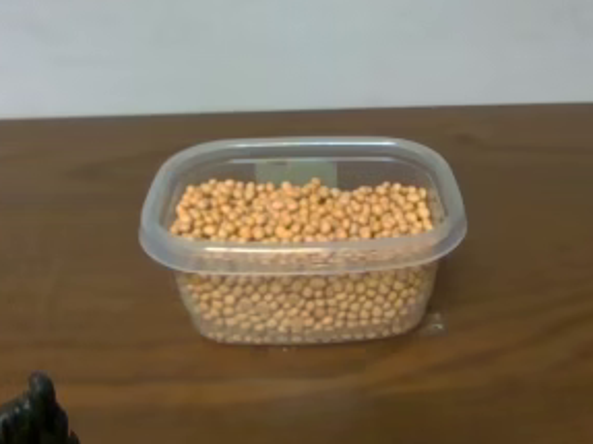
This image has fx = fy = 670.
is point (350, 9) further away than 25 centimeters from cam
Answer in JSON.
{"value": true}
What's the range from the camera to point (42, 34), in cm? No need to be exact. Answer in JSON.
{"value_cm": 57}
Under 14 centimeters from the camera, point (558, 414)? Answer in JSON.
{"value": false}
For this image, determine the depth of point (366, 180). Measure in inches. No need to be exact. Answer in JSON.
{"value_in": 16}
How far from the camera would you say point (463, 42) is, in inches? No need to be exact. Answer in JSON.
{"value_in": 23}
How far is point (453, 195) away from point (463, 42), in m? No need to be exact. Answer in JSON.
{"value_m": 0.30}
